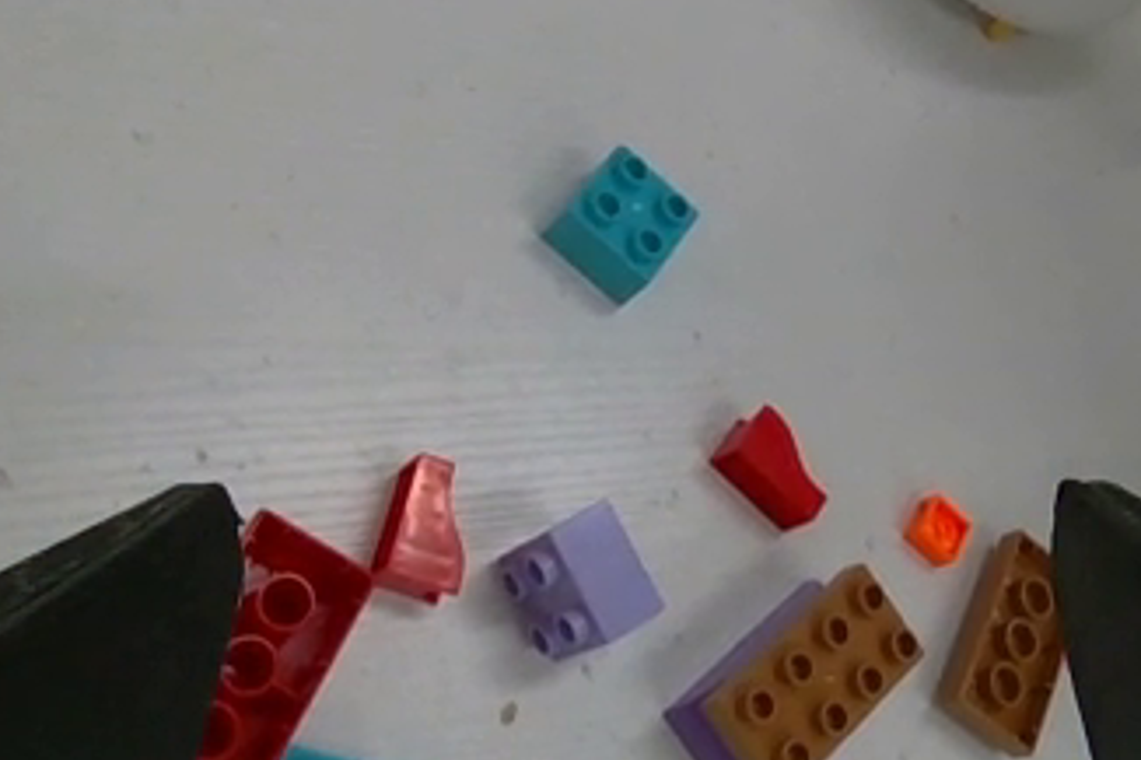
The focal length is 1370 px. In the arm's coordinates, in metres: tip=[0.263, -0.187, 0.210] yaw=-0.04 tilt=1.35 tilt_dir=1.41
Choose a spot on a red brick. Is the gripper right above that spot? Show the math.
Red brick: at (278, 663)
Where the gripper would land: (245, 749)
Gap right in the image ≈ 0.005 m
Gap up in the image ≈ 0.019 m
Image right, in the arm's axes = (cos(yaw), sin(yaw)) = (cos(-0.04), sin(-0.04)) = (0.999, -0.040)
Image up, in the arm's axes = (-sin(yaw), cos(yaw)) = (0.040, 0.999)
Move = gap right × image right + gap up × image up = 0.005 × (0.999, -0.040) + 0.019 × (0.040, 0.999) = (0.006, 0.019) m
New position = tip + move = (0.263, -0.187) + (0.006, 0.019) = (0.269, -0.168) m
Length of the move = √(0.006² + 0.019²) = 0.01992 m
Lined up (within 0.02 m)? 0.01992 < 0.02, so yes
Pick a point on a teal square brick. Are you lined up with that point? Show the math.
Teal square brick: at (617, 229)
Where the gripper would land: (245, 749)
Gap right in the image ≈ 0.083 m
Gap up in the image ≈ 0.149 m
Image right, in the arm's axes = (cos(yaw), sin(yaw)) = (cos(-0.04), sin(-0.04)) = (0.999, -0.040)
Image up, in the arm's axes = (-sin(yaw), cos(yaw)) = (0.040, 0.999)
Move = gap right × image right + gap up × image up = 0.083 × (0.999, -0.040) + 0.149 × (0.040, 0.999) = (0.089, 0.146) m
New position = tip + move = (0.263, -0.187) + (0.089, 0.146) = (0.352, -0.041) m
Length of the move = √(0.089² + 0.146²) = 0.171 m
Lined up (within 0.02 m)? 0.171 ≥ 0.02, so no
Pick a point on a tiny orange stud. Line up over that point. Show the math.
Tiny orange stud: at (932, 527)
Where the gripper would land: (245, 749)
Gap right in the image ≈ 0.204 m
Gap up in the image ≈ 0.085 m
Image right, in the arm's axes = (cos(yaw), sin(yaw)) = (cos(-0.04), sin(-0.04)) = (0.999, -0.040)
Image up, in the arm's axes = (-sin(yaw), cos(yaw)) = (0.040, 0.999)
Move = gap right × image right + gap up × image up = 0.204 × (0.999, -0.040) + 0.085 × (0.040, 0.999) = (0.207, 0.077) m
New position = tip + move = (0.263, -0.187) + (0.207, 0.077) = (0.470, -0.110) m
Length of the move = √(0.207² + 0.077²) = 0.221 m
Lined up before moving (within 0.02 m)? 0.221 ≥ 0.02, so no
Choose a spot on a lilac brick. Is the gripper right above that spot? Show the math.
Lilac brick: at (579, 579)
Where the gripper would land: (245, 749)
Gap right in the image ≈ 0.071 m
Gap up in the image ≈ 0.044 m
Image right, in the arm's axes = (cos(yaw), sin(yaw)) = (cos(-0.04), sin(-0.04)) = (0.999, -0.040)
Image up, in the arm's axes = (-sin(yaw), cos(yaw)) = (0.040, 0.999)
Move = gap right × image right + gap up × image up = 0.071 × (0.999, -0.040) + 0.044 × (0.040, 0.999) = (0.073, 0.041) m
New position = tip + move = (0.263, -0.187) + (0.073, 0.041) = (0.336, -0.146) m
Length of the move = √(0.073² + 0.041²) = 0.084 m
Lined up (within 0.02 m)? 0.084 ≥ 0.02, so no
